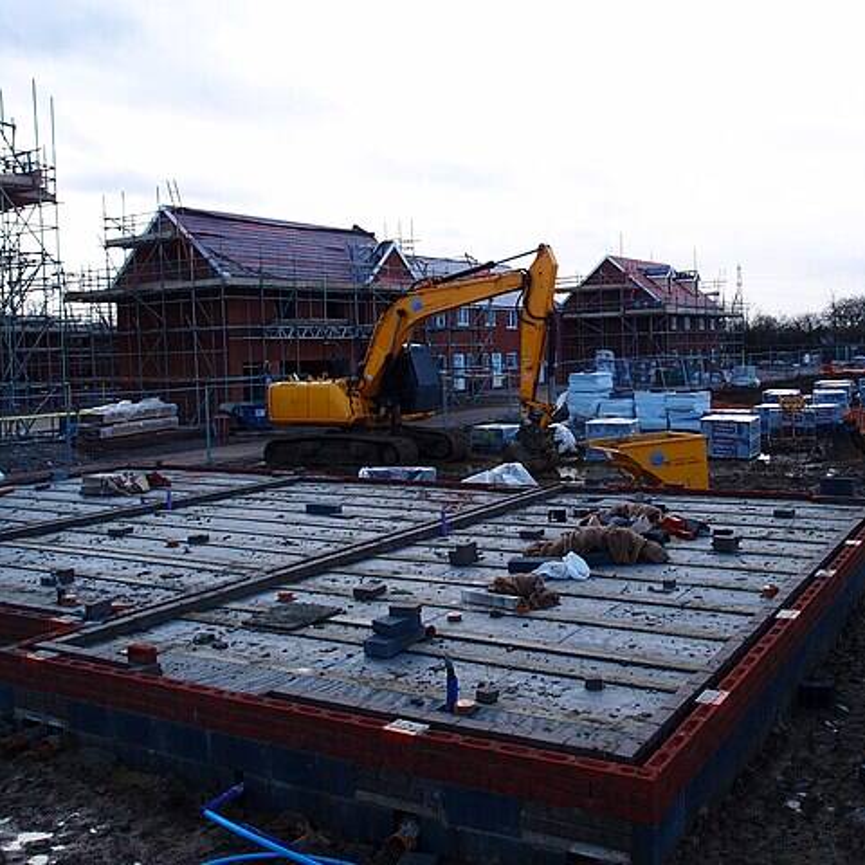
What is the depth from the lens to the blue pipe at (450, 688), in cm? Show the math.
Opposite edges: (451, 659), (450, 713)
Actual span parallel to the image plane ≈ 30.2 cm
Apparent span = √((451 - 450)² + (713 - 659)²) = 54 px
Focal length ≈ 980 px
Distance from the camera = focal length · actual span / apparent span = 980 · 30.2 / 54 = 548.1 cm
